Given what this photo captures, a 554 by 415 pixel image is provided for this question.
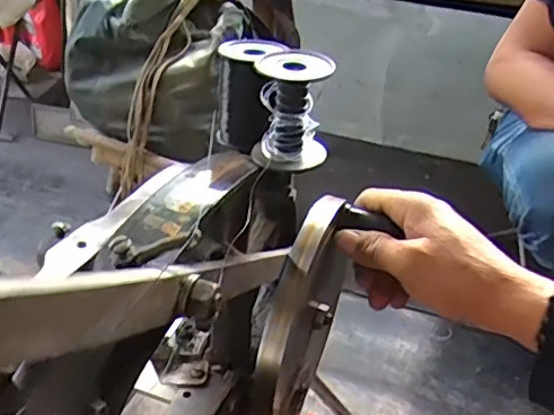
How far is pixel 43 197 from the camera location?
1303 millimetres

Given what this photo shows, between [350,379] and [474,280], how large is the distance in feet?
2.189

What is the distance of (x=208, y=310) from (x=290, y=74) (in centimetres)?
13.0

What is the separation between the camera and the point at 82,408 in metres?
0.218

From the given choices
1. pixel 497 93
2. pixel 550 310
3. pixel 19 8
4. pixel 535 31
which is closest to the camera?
pixel 550 310

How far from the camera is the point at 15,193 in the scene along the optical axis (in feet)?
4.235

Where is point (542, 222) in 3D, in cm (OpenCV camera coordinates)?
(29.7, 1.7, 72.2)

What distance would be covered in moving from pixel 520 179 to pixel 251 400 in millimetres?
453

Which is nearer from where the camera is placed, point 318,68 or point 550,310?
point 318,68

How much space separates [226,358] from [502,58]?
541 mm

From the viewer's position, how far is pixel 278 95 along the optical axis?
324 mm

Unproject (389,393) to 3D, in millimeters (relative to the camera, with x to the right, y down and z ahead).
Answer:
(174, 286, 992)

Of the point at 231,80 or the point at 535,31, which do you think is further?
the point at 535,31

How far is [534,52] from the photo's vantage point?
2.420ft

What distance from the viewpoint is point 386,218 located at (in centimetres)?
45.1

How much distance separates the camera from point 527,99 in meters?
0.743

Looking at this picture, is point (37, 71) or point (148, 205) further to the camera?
point (37, 71)

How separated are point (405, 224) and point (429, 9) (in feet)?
2.727

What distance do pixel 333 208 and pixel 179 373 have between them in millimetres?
154

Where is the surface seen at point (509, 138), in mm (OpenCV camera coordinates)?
(319, -96, 883)

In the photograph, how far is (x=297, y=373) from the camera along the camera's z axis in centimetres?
47.5

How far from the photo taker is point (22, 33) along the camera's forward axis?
159.9 cm

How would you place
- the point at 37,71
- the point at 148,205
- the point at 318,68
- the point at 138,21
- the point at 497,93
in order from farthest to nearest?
the point at 37,71 → the point at 138,21 → the point at 497,93 → the point at 318,68 → the point at 148,205
